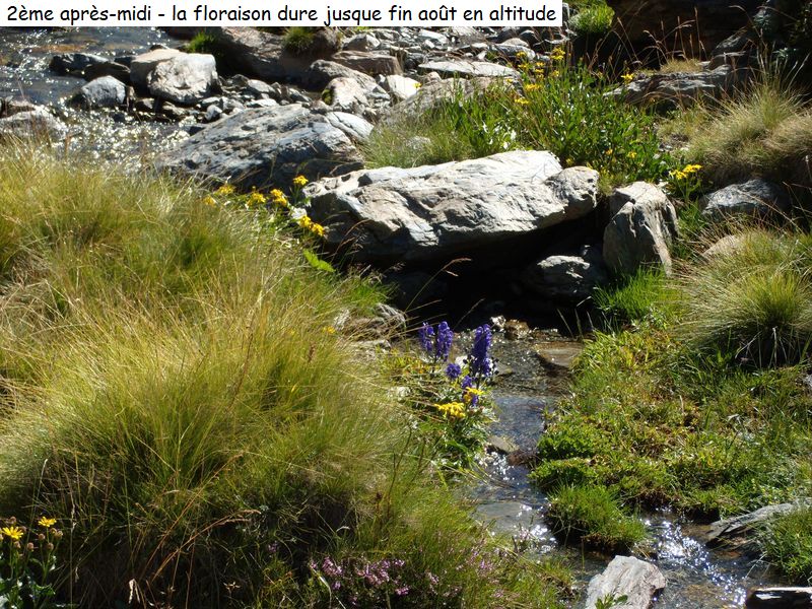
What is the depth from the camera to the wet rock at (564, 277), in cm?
620.0
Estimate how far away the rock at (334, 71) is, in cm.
840.0
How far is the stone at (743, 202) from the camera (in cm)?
680.0
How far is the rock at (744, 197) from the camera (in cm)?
680.0
